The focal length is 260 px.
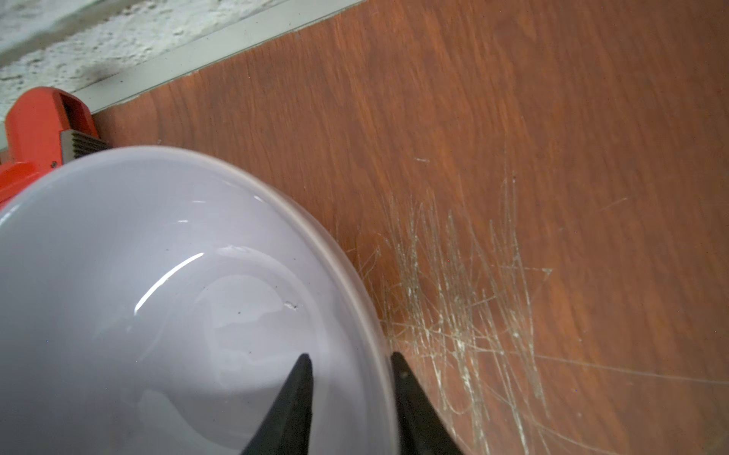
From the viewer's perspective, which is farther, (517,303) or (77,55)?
(77,55)

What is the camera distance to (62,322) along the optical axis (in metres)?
0.098

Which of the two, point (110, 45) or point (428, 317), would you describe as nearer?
point (428, 317)

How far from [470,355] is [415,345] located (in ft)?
0.081

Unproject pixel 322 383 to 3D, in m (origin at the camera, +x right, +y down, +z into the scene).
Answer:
(-0.012, 0.068, 0.115)

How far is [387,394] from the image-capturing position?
0.061m

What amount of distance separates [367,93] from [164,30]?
0.478 feet

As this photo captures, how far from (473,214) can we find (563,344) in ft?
0.215

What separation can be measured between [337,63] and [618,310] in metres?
0.173

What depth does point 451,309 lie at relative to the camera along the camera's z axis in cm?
12.1

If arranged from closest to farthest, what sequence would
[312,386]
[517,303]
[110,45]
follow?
[312,386], [517,303], [110,45]

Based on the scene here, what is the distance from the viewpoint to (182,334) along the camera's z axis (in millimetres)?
120

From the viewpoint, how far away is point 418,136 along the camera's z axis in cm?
13.1

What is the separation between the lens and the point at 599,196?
0.378 feet

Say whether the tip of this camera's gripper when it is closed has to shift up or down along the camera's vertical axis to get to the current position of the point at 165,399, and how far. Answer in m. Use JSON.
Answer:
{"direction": "down", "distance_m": 0.026}

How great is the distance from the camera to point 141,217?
9.5cm

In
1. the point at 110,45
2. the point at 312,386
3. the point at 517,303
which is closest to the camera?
the point at 312,386

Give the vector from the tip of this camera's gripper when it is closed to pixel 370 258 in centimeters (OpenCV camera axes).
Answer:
(1.2, -3.3, 3.5)

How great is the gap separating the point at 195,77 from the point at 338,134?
0.097m

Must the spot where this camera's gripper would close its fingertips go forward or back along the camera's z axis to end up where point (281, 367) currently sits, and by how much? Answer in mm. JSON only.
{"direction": "forward", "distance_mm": 26}

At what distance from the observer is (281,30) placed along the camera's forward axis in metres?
0.168

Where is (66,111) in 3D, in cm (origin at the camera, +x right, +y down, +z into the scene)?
(-16.4, -6.0, 14.8)

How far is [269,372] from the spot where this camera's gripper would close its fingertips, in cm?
4.8

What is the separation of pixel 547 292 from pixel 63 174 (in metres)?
0.184

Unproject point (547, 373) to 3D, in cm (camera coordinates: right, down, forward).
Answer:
(8.8, 6.3, 11.3)

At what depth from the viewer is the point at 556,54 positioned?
0.404 ft

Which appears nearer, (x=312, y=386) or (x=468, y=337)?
(x=312, y=386)
